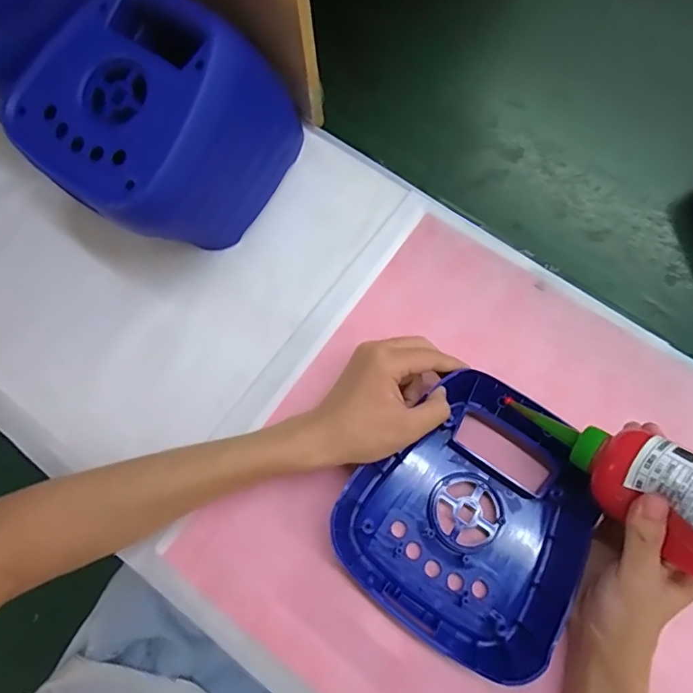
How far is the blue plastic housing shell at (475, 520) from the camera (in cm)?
36.2
